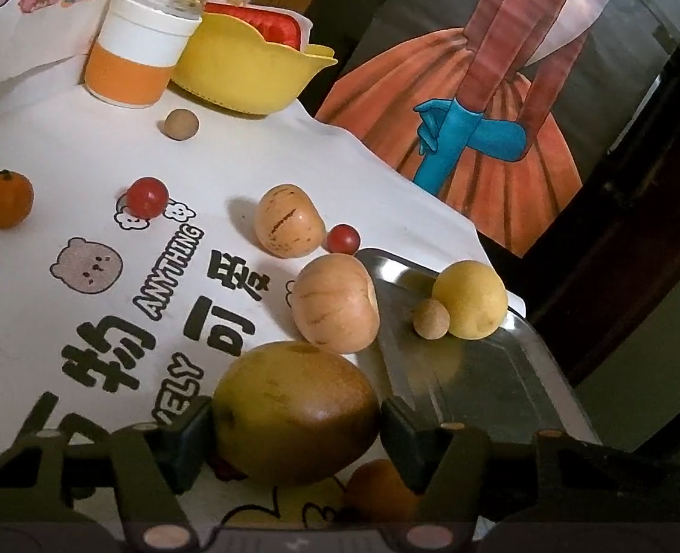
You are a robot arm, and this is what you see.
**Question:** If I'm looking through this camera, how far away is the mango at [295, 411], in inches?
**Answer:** 5.2 in.

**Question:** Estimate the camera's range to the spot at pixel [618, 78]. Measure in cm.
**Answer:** 78.2 cm.

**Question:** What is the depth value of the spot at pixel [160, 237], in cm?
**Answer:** 23.3 cm.

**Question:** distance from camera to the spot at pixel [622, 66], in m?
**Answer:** 0.765 m.

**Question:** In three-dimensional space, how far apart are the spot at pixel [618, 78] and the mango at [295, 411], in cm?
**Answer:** 103.0 cm.

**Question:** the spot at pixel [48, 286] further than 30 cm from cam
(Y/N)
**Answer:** N.

